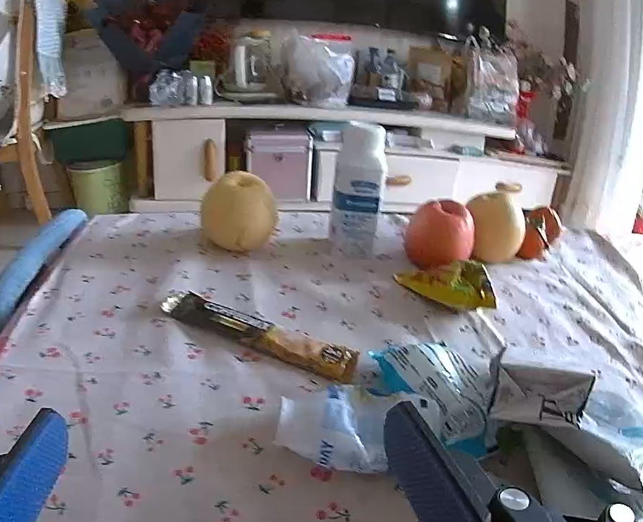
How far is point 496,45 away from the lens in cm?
155.5

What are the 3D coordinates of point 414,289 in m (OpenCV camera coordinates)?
(0.089, 0.025, 0.402)

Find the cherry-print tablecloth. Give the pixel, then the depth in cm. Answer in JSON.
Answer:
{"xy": [204, 467], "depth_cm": 21.3}

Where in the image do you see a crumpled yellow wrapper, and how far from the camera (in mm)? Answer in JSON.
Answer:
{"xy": [449, 285], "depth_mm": 368}

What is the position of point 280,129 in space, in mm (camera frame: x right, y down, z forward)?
(-127, -454, 1428)

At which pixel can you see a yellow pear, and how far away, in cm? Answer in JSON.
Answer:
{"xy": [239, 212], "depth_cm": 41.3}

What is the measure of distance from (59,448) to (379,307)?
0.31 metres

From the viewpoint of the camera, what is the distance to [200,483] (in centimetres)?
20.4

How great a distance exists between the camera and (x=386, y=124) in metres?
1.55

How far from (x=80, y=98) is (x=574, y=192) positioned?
2073mm

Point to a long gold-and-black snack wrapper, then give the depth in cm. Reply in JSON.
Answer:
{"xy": [267, 334], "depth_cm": 30.9}

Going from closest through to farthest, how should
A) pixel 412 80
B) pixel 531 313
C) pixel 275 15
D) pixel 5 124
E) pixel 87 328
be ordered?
pixel 87 328 → pixel 531 313 → pixel 5 124 → pixel 275 15 → pixel 412 80

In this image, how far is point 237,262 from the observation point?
42.3 centimetres

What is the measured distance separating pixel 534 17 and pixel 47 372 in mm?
2214

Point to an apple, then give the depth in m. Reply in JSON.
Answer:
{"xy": [438, 233], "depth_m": 0.422}

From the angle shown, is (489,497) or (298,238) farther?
(298,238)

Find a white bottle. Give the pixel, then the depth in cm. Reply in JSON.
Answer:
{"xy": [358, 191], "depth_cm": 42.2}

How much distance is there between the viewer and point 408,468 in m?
0.09

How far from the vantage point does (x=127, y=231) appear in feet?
1.52

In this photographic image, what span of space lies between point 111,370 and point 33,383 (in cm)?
6.0

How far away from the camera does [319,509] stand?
7.91 inches

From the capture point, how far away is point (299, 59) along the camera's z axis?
4.326 ft

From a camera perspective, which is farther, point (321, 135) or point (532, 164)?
point (532, 164)
